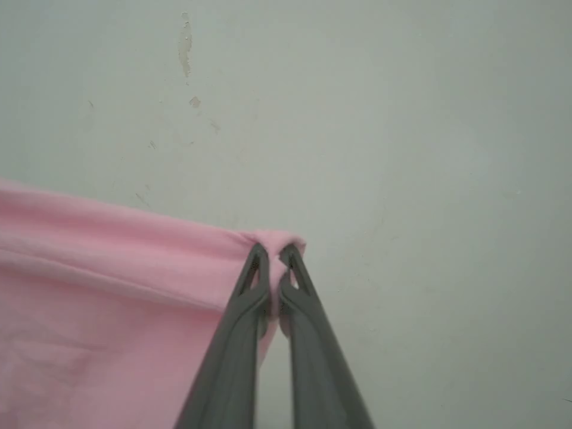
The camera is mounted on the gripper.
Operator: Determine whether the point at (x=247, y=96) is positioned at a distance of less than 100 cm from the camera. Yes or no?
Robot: yes
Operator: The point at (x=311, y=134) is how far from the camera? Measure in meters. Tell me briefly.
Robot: The camera is separated from the point at (x=311, y=134) by 0.461 m.
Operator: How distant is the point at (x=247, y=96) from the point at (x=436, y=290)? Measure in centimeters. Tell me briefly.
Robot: Taking depth into account, the point at (x=436, y=290) and the point at (x=247, y=96) are 42.0 cm apart.
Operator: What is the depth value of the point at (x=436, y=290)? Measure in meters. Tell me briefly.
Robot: Seen from the camera, the point at (x=436, y=290) lies at a depth of 0.450 m.
